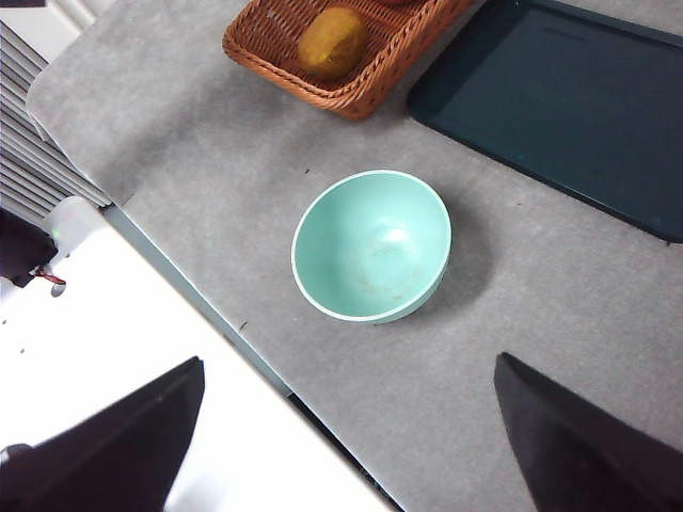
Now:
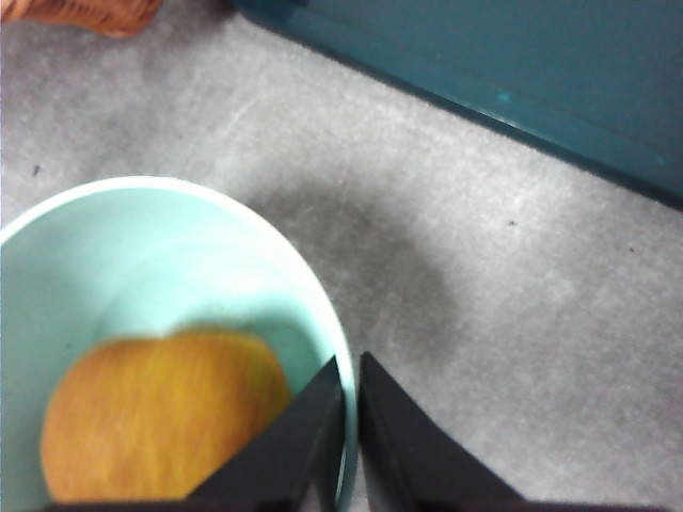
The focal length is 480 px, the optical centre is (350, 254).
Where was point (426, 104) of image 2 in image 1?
[489, 158]
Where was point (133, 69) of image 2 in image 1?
[360, 134]
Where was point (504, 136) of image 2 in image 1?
[520, 172]
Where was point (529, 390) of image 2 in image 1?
[518, 264]
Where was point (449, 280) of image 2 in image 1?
[491, 223]
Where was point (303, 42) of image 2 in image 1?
[438, 130]
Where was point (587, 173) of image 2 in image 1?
[552, 188]
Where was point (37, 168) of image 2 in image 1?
[307, 170]
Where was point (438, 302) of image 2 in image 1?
[485, 231]
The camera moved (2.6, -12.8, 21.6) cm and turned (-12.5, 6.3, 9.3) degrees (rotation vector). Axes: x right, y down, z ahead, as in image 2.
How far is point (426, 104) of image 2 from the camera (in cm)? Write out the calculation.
Match in image 1: (489, 158)
Lens distortion: small
Without the rotation = (489, 158) rotated by (12.5, -6.3, -9.3) degrees = (415, 28)
Shift in y = 28 − 104 = -76 px
Pixels from centre = 28 − 254 = -226 px
Depth = (focal length × move down − pixels from centre × move ahead) ÷ shift = (480 × (-12.8) − (-226) × 21.6) ÷ (-76) = (-6144 − (-4881.6)) ÷ (-76) = -1262.4 ÷ (-76) = 16.6 cm
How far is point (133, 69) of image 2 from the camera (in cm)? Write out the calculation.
Match in image 1: (360, 134)
Lens distortion: small
Without the rotation = (360, 134) rotated by (12.5, -6.3, -9.3) degrees = (275, 18)
Shift in x = 275 − 133 = 142 px
Pixels from centre = 275 − 350 = -75 px
Depth = (focal length × move right − pixels from centre × move ahead) ÷ shift = (480 × 2.6 − (-75) × 21.6) ÷ 142 = (1248 − (-1620)) ÷ 142 = 2868 ÷ 142 = 20.2 cm
